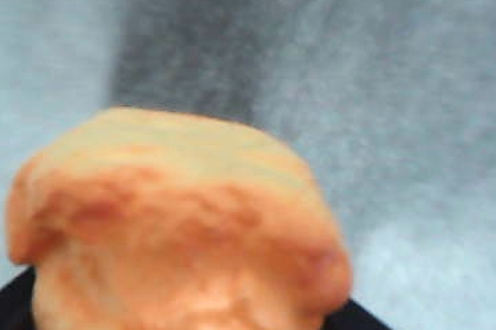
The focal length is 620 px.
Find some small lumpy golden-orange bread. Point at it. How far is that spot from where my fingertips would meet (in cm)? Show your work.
Where the fingertips would meet: pixel (170, 271), depth ≈ 12.3 cm
Small lumpy golden-orange bread: pixel (179, 237), depth ≈ 8.4 cm
Ahead = object depth - fingertip depth = 8.4 - 12.3 = -3.9 cm
Right of the fingertips ≈ 0.1 cm
Down from the fingertips ≈ -1.4 cm
Distance = sqrt(ahead^2 + right^2 + down^2) = sqrt((-3.9)^2 + 0.1^2 + (-1.4)^2) = 4.1 cm
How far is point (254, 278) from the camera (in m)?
0.084
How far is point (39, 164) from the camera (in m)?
0.097
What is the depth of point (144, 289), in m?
0.083
